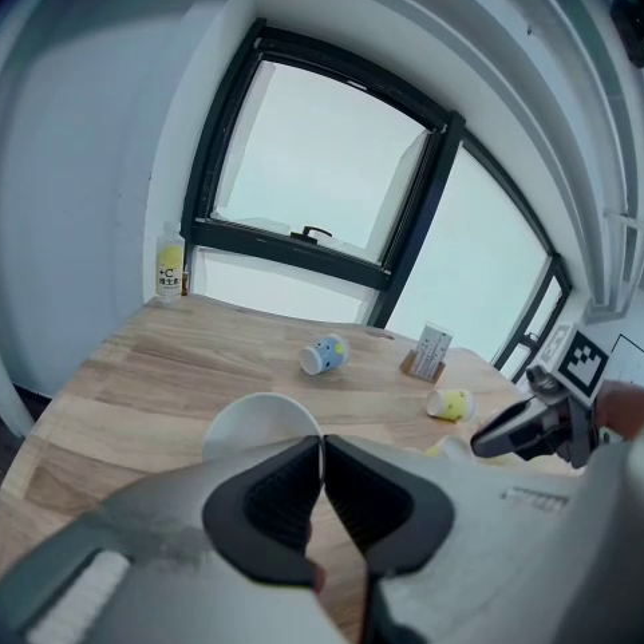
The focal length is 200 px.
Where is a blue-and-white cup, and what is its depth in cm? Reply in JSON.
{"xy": [328, 352], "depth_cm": 37.8}
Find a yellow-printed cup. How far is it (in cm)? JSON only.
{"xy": [453, 405], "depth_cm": 34.2}
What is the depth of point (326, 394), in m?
0.35
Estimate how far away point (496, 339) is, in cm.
144.8
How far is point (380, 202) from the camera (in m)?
0.80
